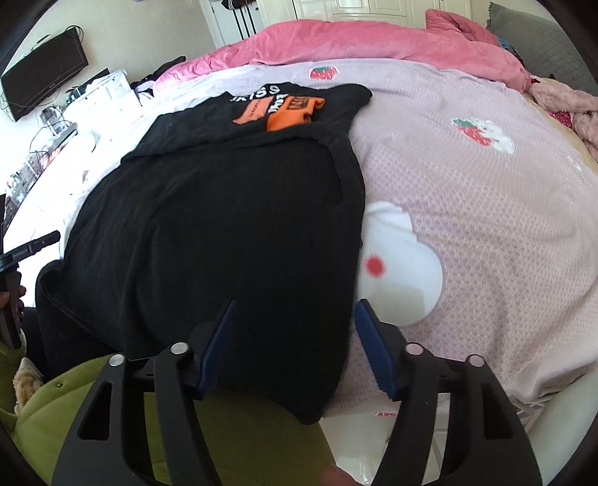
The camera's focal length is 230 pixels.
> If I'm looking through this camera, how far away is the surface at (305, 334)? Roughly is fine.
12 cm
> does the surface at (348, 140) exceed 9 cm in distance from the camera
yes
> Please tell me whether the surface at (200, 255) or the surface at (403, 312) is farther from the camera.
the surface at (200, 255)
> Who's farther from the camera here, the surface at (140, 105) or the surface at (428, 362)?
the surface at (140, 105)
> Let me know the depth of the surface at (439, 152). Roughly is fine.
18 cm
